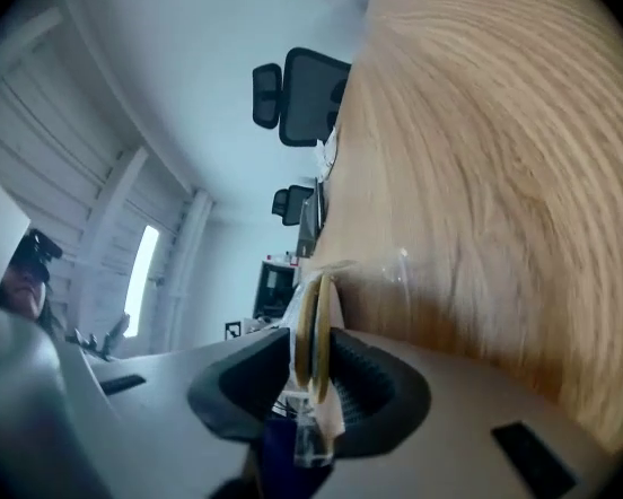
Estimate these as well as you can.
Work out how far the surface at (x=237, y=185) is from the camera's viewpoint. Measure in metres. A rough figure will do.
about 2.24 m

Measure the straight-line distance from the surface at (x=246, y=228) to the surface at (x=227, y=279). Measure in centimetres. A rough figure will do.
about 101 cm

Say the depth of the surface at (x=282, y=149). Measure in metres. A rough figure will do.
about 1.59 m

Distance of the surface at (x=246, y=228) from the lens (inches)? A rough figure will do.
about 122 in

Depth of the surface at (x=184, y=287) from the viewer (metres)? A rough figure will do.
about 2.21 m

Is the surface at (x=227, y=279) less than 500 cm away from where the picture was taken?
yes

